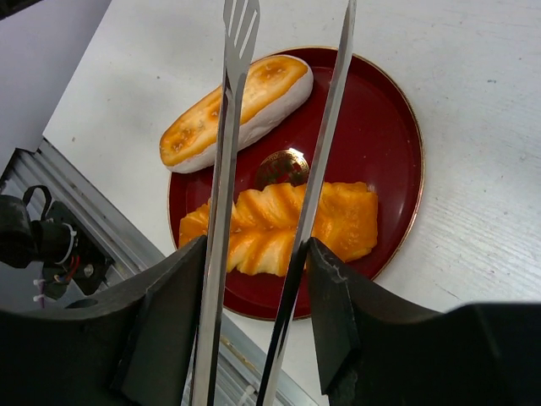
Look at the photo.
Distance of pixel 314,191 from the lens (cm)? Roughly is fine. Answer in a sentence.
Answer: Seen from the camera, pixel 314,191 lies at a depth of 16 cm.
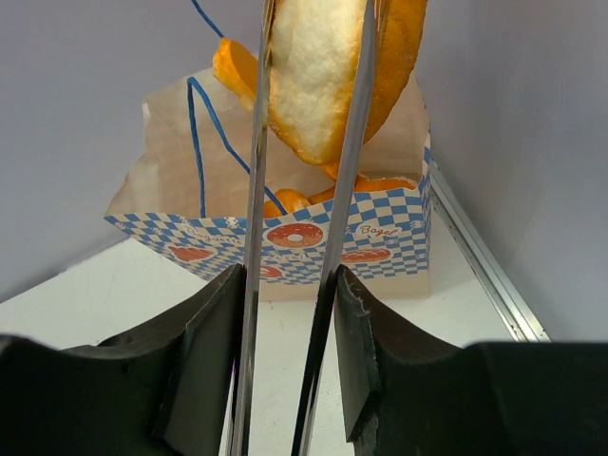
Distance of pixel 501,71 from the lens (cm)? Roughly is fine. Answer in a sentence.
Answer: Seen from the camera, pixel 501,71 lies at a depth of 32 cm.
